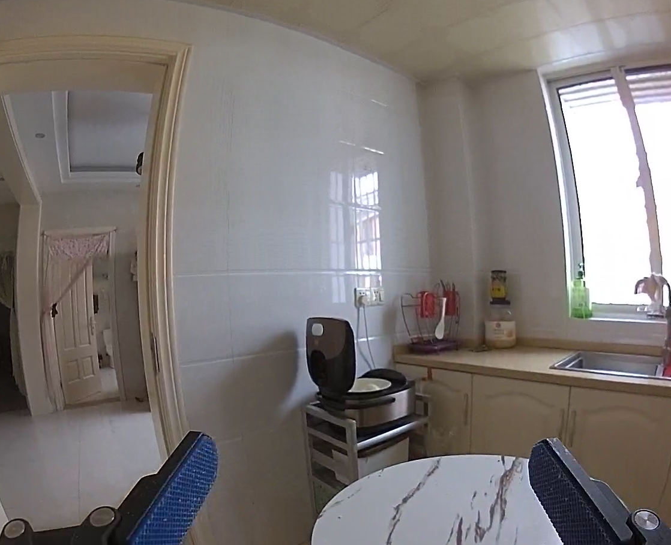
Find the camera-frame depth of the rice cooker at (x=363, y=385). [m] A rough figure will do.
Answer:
1.41 metres
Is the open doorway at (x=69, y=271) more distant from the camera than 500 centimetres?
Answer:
no
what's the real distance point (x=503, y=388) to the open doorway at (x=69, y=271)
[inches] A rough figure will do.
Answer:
162 inches
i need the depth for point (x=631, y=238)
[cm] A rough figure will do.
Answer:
144 centimetres
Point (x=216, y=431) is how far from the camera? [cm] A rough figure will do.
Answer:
124 centimetres
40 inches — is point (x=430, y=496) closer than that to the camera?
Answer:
yes
